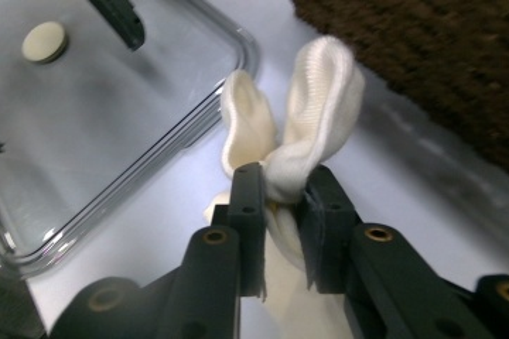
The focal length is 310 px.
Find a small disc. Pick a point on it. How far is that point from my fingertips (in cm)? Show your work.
Where the fingertips would meet: pixel (276, 186), depth ≈ 11.2 cm
Small disc: pixel (44, 41), depth ≈ 22.7 cm
Forward = object depth − fingertip depth = 22.7 − 11.2 = 11.5 cm
Right of the fingertips ≈ -16.4 cm
Down from the fingertips ≈ -10.2 cm
Straight-line distance = √(forward² + right² + down²) = √(11.5² + (-16.4)² + (-10.2)²) = 22.5 cm
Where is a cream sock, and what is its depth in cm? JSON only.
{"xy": [307, 120], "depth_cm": 9.5}
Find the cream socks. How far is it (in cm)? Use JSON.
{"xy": [293, 141], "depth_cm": 9.9}
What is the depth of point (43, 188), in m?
0.192
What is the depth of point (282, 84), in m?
0.180
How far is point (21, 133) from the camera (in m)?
0.210
